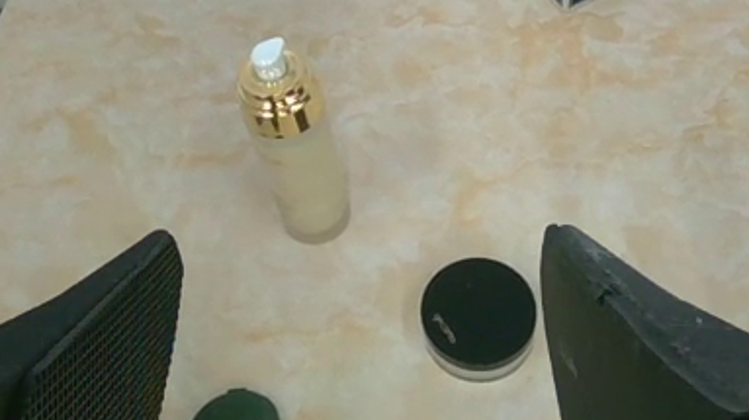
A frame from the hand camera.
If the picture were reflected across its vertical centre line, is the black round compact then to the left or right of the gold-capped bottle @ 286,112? left
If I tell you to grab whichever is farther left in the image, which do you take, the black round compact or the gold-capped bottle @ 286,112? the gold-capped bottle
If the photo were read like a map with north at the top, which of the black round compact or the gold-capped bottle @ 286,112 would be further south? the black round compact
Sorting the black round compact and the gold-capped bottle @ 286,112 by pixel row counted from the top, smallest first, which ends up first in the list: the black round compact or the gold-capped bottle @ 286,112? the gold-capped bottle
